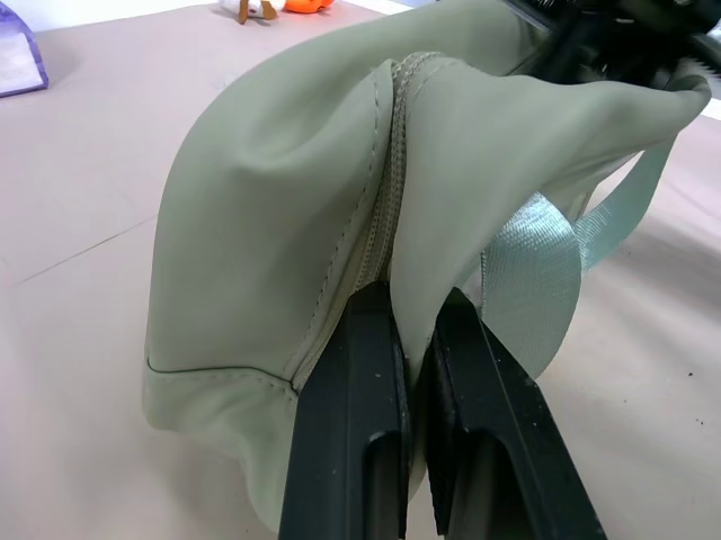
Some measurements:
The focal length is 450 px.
Is distance camera to point [309, 334] smaller than 0.24 m? (Y/N)
Y
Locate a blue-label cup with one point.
This photo doesn't show any blue-label cup.
Give me the range from the camera to point [380, 194].
0.091 m
Locate a green webbing strap with one point.
[540, 281]
